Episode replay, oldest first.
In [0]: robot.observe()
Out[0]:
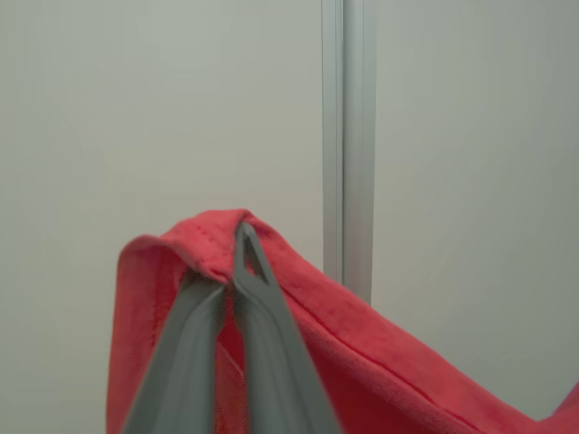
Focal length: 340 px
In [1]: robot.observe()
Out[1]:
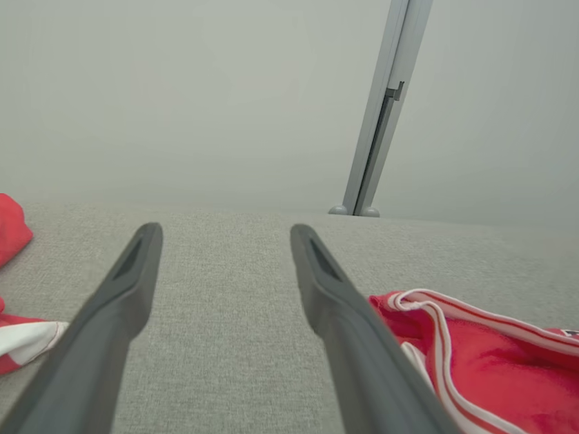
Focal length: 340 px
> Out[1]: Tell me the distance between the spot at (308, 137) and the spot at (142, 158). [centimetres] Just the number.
34.1
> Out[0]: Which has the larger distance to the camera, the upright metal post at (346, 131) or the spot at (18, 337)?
upright metal post at (346, 131)
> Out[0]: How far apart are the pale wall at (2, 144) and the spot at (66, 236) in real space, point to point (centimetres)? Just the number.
10.6
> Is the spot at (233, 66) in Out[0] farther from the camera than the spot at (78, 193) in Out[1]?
no
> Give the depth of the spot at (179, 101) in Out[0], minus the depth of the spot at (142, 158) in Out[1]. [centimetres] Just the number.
-31.9
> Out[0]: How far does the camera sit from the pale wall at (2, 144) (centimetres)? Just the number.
27.9
